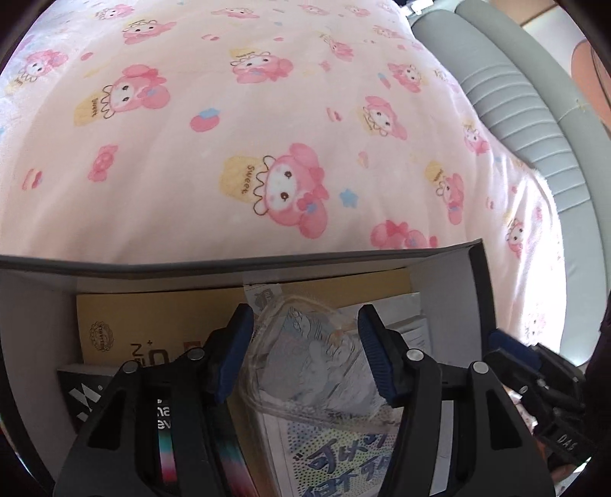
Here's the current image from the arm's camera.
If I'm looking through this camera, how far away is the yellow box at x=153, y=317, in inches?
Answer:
Approx. 4 inches
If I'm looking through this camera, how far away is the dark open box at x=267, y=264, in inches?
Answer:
Approx. 3 inches
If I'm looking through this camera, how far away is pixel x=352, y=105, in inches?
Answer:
Approx. 10 inches
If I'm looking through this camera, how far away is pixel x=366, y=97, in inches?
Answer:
Approx. 11 inches
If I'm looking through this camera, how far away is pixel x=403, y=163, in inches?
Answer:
Approx. 11 inches
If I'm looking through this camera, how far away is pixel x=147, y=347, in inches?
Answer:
Approx. 4 inches
